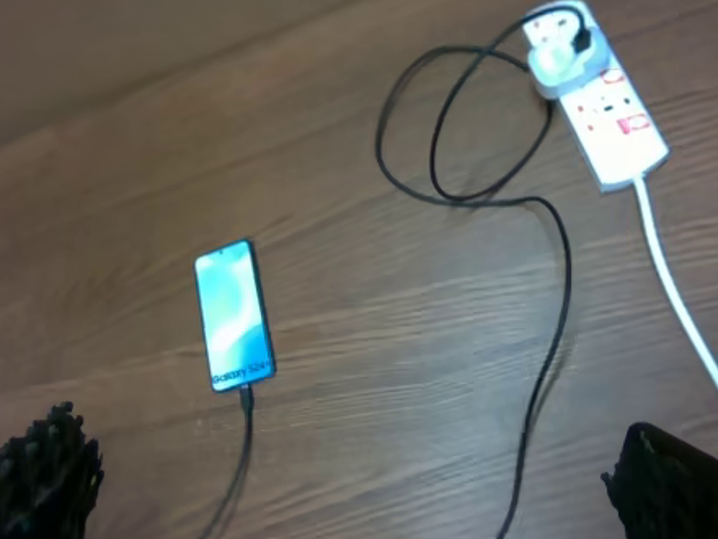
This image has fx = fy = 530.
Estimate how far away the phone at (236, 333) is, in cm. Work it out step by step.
Actual size ~ 15.7 cm
Edge pixels: (223, 248), (244, 385)
Size in the image = sqrt((244 - 223)**2 + (385 - 248)**2) = 139 px
Distance from the camera = focal length * actual size / size in the image = 530 * 15.7 / 139 = 59.9 cm
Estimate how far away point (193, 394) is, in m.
0.58
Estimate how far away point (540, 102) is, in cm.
54.4
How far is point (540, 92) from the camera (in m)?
0.52
